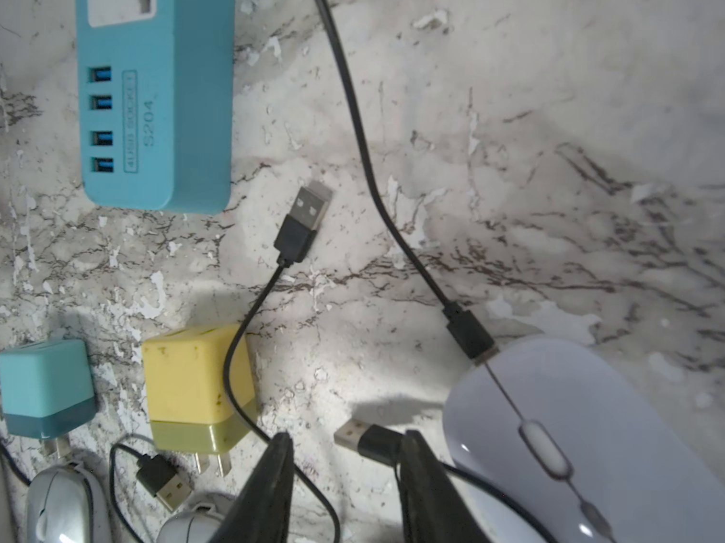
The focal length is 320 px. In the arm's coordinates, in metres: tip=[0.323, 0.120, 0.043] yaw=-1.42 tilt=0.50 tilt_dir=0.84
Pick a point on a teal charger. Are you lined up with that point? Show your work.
Teal charger: pixel (46, 376)
Spot straight below the gripper: (370, 395)
Error right in the image ≈ -0.167 m
Error up in the image ≈ -0.009 m, ignoring height (the point only appears above the landing spot because of the viewpoint)
Image right, in the arm's axes = (cos(yaw), sin(yaw)) = (cos(-1.42), sin(-1.42)) = (0.150, -0.989)
Image up, in the arm's axes = (-sin(yaw), cos(yaw)) = (0.989, 0.150)
Move = error right · image right + error up · image up = -0.167 · (0.150, -0.989) + (-0.009) · (0.989, 0.150) = (-0.034, 0.164) m
Target = tip + move = (0.323, 0.120) + (-0.034, 0.164) = (0.289, 0.284) m
Length of the move = √((-0.034)² + 0.164²) = 0.167 m
Lined up (within 0.02 m)? 0.167 ≥ 0.02, so no
